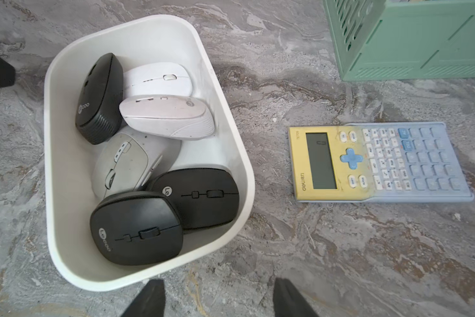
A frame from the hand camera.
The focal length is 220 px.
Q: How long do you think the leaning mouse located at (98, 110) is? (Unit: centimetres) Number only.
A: 9.8
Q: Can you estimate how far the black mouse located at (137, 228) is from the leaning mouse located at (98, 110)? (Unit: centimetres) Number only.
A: 12.1
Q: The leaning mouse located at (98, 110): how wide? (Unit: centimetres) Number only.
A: 4.6
